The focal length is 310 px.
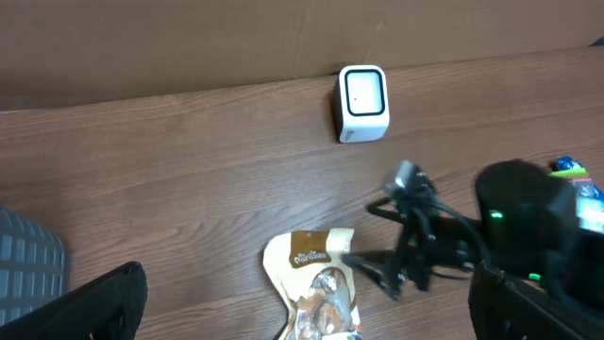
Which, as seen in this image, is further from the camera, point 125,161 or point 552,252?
point 125,161

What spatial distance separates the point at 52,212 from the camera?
0.478 metres

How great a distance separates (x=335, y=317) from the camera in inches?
19.17

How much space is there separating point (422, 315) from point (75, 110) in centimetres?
70.1

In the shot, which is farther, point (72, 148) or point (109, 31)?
point (72, 148)

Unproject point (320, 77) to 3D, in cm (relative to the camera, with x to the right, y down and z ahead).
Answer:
(3.3, -19.6, 64.6)

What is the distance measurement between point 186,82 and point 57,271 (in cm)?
36.3

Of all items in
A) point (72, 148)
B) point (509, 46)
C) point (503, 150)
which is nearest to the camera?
point (72, 148)

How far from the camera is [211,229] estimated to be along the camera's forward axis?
0.506 meters

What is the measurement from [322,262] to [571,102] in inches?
28.75

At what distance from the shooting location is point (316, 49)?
1.889ft

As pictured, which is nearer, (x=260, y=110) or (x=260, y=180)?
(x=260, y=180)

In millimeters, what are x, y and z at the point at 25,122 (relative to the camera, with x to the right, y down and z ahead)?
(-480, -83, 521)

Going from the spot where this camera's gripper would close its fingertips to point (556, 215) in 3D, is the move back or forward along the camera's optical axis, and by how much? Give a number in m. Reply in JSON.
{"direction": "forward", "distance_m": 0.138}

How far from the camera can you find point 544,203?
9.35 inches

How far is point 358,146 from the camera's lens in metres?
0.602

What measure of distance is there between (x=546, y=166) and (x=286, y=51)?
1.978ft

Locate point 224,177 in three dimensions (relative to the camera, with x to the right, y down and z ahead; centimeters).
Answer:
(-14.2, 1.1, 54.1)

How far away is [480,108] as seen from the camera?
2.247 feet

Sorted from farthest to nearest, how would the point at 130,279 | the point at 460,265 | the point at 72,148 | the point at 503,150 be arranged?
the point at 503,150 > the point at 72,148 > the point at 460,265 > the point at 130,279

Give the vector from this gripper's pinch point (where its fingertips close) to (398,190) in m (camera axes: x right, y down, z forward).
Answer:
(0.098, -0.014, 0.220)

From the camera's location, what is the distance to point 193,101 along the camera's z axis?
0.583 m

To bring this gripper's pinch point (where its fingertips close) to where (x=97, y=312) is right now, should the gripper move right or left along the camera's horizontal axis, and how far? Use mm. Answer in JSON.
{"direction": "left", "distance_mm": 50}

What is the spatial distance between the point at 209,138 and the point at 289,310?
32.7 centimetres

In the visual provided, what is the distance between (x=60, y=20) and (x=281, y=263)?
46.7 cm

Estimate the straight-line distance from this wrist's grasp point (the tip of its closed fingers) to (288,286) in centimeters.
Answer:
42.2

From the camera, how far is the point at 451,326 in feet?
1.669
